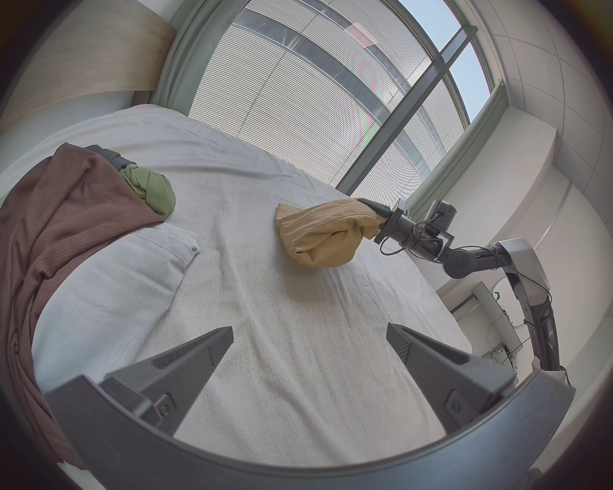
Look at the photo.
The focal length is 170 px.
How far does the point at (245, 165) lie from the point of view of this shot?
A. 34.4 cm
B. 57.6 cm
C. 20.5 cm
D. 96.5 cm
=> B
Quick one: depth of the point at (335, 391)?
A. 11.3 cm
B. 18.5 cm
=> B
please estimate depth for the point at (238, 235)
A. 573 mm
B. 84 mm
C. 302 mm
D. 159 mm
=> C
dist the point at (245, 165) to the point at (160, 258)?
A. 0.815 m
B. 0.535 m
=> B
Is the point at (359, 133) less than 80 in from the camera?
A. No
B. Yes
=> B
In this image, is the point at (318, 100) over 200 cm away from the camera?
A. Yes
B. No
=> B
